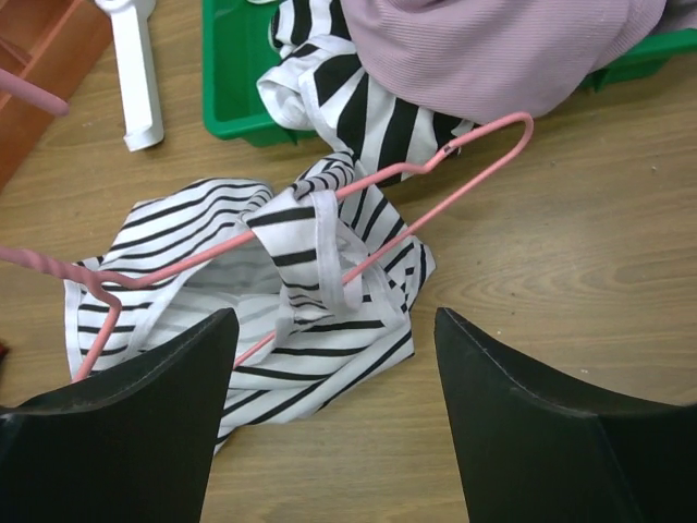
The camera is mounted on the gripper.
From the lens, the spot at pixel <587, 444> is about 5cm away.
The range from the camera to the spot at pixel <32, 412> is 6cm.
In this image, the depth of the spot at pixel <535, 266> is roughly 33cm.
The depth of the spot at pixel <20, 137> is 46cm.
The camera's distance to the spot at pixel <293, 401> comes out to 31cm.
The scene depth at the spot at pixel <595, 318> is 32cm.
